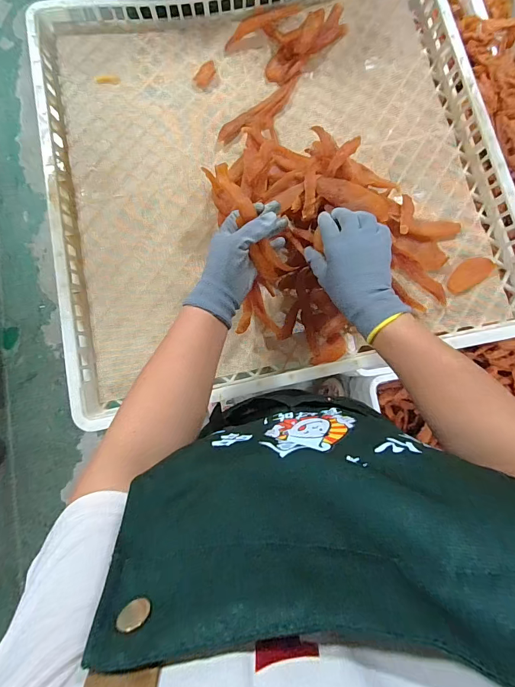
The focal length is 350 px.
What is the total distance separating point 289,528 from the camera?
201 mm

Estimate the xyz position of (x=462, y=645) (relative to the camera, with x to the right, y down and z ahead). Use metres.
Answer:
(0.084, 0.120, 0.165)

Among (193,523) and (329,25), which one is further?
(329,25)

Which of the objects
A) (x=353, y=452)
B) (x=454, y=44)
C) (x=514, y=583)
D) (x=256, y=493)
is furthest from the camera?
(x=454, y=44)

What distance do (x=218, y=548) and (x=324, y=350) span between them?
37.4cm

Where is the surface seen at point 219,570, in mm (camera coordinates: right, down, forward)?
(-18, 102, 182)

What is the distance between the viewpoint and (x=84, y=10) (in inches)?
20.06

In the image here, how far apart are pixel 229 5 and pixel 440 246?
560 millimetres

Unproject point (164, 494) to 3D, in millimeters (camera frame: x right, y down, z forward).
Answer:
(-58, 92, 239)

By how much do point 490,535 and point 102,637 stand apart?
0.624ft

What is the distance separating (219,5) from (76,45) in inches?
10.29

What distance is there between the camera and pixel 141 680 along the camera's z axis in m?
0.16

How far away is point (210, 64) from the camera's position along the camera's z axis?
1.795ft

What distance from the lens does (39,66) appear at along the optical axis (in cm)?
49.9

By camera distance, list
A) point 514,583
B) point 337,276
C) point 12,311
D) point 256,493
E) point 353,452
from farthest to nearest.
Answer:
point 12,311, point 337,276, point 353,452, point 256,493, point 514,583

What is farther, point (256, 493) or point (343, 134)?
point (343, 134)

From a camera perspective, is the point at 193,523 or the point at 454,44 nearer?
the point at 193,523

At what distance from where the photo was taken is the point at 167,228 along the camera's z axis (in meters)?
0.54

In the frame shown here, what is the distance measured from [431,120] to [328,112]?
0.17m

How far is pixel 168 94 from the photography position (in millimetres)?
550

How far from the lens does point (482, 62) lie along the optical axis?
1067mm

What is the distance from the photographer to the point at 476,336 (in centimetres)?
49.9

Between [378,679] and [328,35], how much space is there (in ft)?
2.49
